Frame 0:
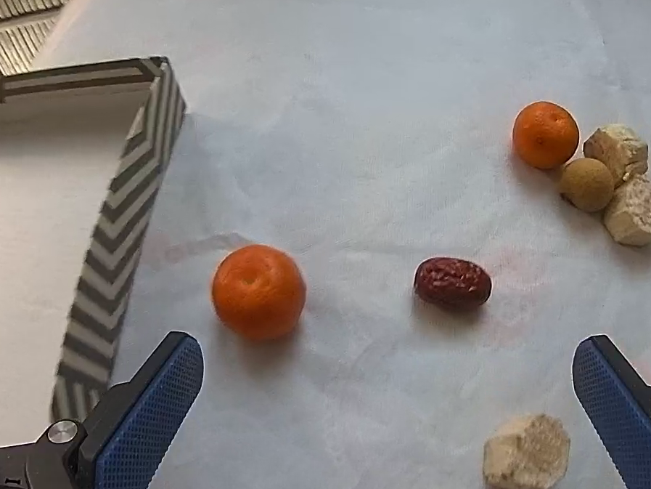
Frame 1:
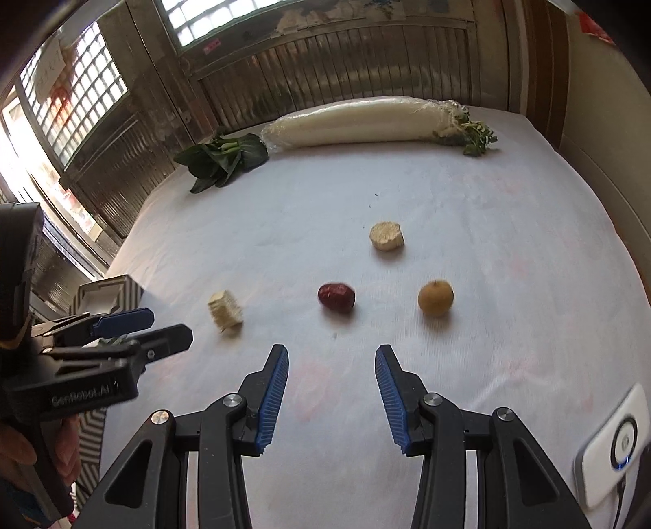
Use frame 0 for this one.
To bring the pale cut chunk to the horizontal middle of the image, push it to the left.
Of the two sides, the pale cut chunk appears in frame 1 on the left.
